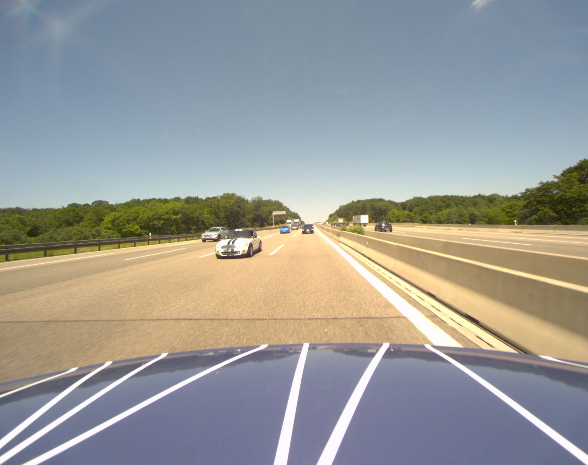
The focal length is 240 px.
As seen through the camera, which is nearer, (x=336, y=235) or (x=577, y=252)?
(x=577, y=252)

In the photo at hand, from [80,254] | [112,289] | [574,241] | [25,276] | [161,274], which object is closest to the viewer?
[112,289]

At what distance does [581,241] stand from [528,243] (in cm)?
411

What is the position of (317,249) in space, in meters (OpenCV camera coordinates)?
(1.45, 1.01, 14.33)

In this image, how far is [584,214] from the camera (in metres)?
42.8

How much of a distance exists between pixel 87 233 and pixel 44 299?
90719 millimetres

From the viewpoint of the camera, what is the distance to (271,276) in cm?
775

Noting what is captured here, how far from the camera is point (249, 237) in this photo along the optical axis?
1329cm

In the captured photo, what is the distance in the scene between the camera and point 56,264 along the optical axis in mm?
12665

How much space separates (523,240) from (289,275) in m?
18.2

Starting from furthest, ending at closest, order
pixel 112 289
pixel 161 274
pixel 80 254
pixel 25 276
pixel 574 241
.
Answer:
pixel 80 254 → pixel 574 241 → pixel 25 276 → pixel 161 274 → pixel 112 289

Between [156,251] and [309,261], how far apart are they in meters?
13.6

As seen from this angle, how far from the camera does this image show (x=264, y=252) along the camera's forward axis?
47.1 ft

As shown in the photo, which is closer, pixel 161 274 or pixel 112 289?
pixel 112 289

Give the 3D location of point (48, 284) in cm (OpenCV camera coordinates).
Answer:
(-764, 162, 790)

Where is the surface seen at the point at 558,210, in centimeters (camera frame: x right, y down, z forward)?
(5216, -425, 4354)

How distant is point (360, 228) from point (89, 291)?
52.7 ft

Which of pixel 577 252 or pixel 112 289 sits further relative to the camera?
pixel 577 252

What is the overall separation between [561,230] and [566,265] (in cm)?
2116

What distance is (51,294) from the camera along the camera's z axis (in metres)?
6.61

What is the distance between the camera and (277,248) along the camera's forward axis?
16.6 m

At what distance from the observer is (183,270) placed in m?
9.44

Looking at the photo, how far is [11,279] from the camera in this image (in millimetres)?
9100
